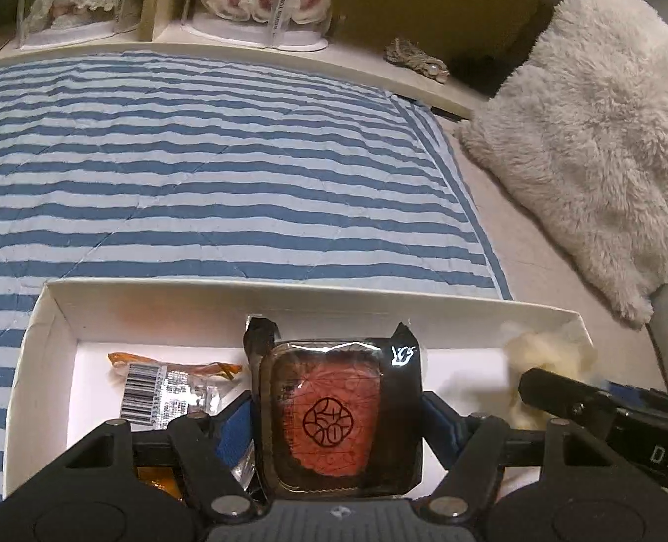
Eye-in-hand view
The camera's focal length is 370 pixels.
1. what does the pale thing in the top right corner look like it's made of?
It looks like fluffy, plush fabric.
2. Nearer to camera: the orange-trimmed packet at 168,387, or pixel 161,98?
The orange-trimmed packet at 168,387.
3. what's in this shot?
A black gripper holds a dark wrapped package with a reddish center over an open white box, with a blue striped cloth behind it.
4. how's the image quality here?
a bit grainy and soft, but readable
